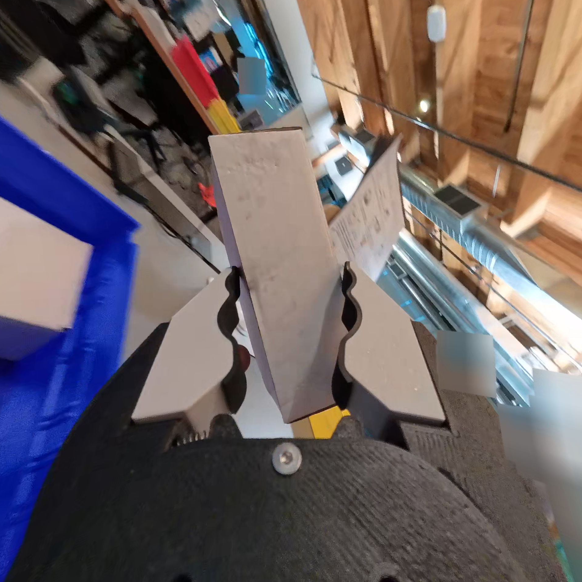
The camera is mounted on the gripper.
Which one is closer to the lens, the blue bin at pixel (107, 284) or the white mailer box at pixel (276, 266), in this image?
1: the blue bin
2: the white mailer box
2: the white mailer box
does the spot at (510, 394) exceed 90 in in distance from the camera
1: No
2: Yes
2: Yes
I want to know how far the spot at (449, 30) is from the camera.
1: 413 in
2: 201 in
3: 48 in
4: 98 in
4: 98 in
What's the camera depth reading for the spot at (377, 37)?
1: 266 in
2: 162 in
2: 162 in
What distance is there between the white mailer box at pixel (276, 266) and the blue bin at pixel (107, 284)?
1: 7 in
2: 4 in
3: 14 in
1: 7 in
